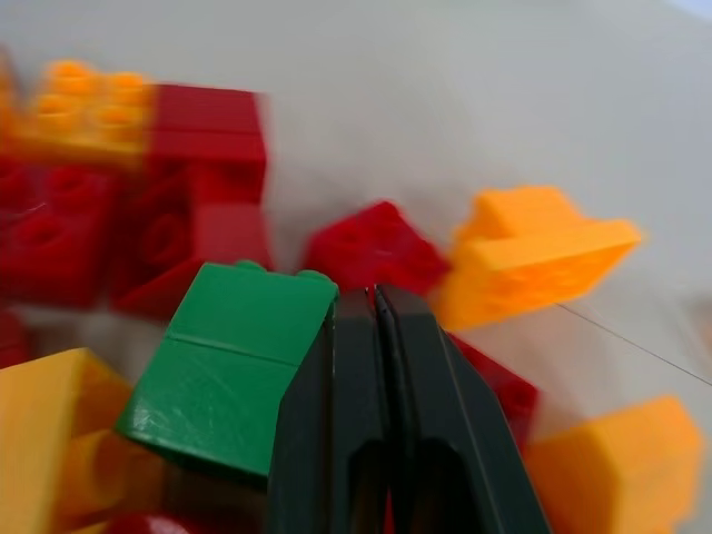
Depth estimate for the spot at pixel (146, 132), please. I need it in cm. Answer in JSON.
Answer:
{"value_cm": 13.2}
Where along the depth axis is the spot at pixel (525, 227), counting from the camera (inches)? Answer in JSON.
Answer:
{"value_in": 5.4}
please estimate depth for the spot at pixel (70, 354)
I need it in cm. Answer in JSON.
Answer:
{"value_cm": 8.6}
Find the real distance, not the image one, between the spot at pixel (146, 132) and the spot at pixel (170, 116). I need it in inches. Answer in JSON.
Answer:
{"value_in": 0.4}
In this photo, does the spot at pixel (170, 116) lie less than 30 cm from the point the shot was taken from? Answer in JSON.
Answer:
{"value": true}
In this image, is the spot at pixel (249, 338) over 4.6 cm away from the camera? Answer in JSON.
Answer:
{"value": true}
